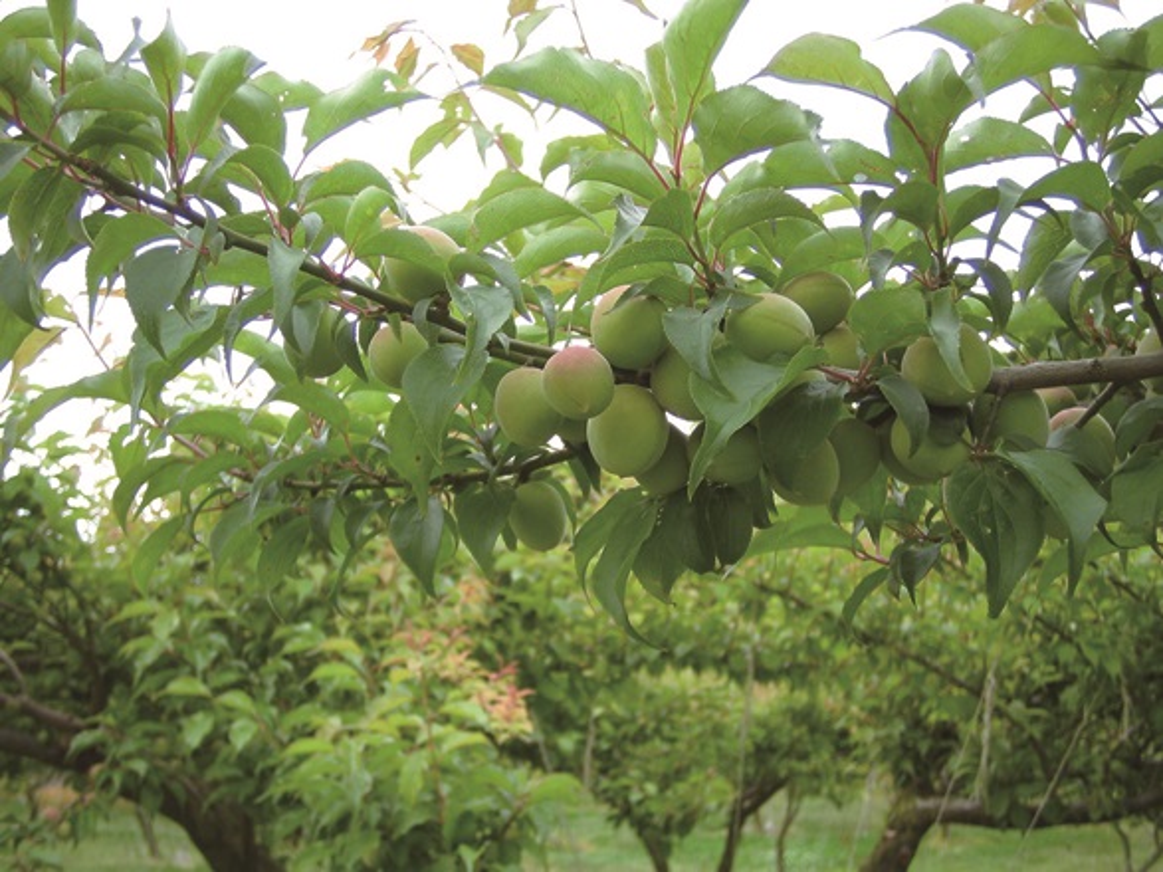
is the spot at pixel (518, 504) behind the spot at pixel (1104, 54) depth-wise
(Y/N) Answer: Y
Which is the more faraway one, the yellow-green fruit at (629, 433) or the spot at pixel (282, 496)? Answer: the spot at pixel (282, 496)
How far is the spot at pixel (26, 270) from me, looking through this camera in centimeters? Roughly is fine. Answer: 78 centimetres
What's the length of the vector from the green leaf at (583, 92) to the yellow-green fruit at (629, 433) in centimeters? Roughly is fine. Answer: 15 centimetres
